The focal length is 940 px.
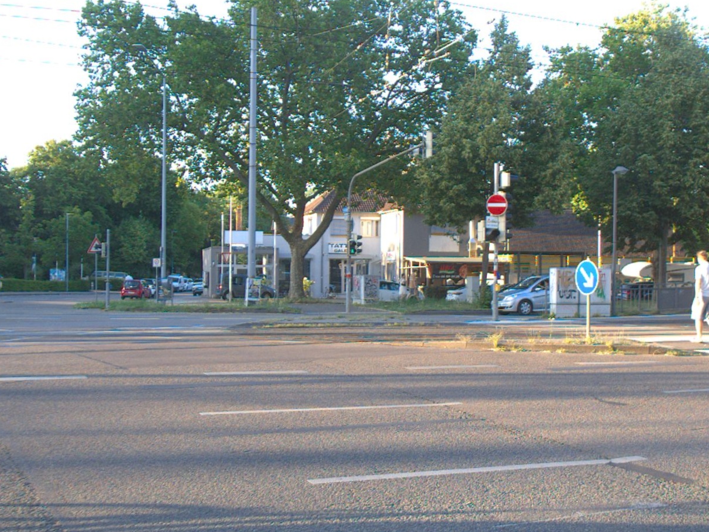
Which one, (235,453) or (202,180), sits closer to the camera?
(235,453)

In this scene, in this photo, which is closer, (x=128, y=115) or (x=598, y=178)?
(x=128, y=115)

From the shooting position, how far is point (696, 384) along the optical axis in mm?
11074

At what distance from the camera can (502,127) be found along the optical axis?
3942cm

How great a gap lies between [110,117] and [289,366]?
109 ft

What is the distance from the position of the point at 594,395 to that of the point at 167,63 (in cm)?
3643

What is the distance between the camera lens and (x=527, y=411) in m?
9.01

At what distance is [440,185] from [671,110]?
1170cm

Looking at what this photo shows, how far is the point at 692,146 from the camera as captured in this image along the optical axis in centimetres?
4408

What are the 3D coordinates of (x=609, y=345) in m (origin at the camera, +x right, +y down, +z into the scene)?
(4.25, 1.26, 15.82)

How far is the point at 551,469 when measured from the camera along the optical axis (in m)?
6.45

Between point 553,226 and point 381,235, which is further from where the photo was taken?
point 381,235

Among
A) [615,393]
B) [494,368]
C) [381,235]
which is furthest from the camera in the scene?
[381,235]

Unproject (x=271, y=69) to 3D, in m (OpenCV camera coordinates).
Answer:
(-3.77, -8.44, 42.50)

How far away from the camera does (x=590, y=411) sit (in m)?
9.10

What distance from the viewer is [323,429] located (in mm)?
7735

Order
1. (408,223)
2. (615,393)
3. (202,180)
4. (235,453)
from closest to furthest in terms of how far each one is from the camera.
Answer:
(235,453) → (615,393) → (202,180) → (408,223)

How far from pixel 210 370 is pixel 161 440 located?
4114mm

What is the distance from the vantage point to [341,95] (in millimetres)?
45279

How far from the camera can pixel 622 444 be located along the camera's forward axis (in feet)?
24.7

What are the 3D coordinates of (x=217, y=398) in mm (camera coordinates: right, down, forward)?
(-1350, 1247, 9282)

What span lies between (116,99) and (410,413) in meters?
36.9

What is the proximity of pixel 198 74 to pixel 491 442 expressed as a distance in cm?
3818
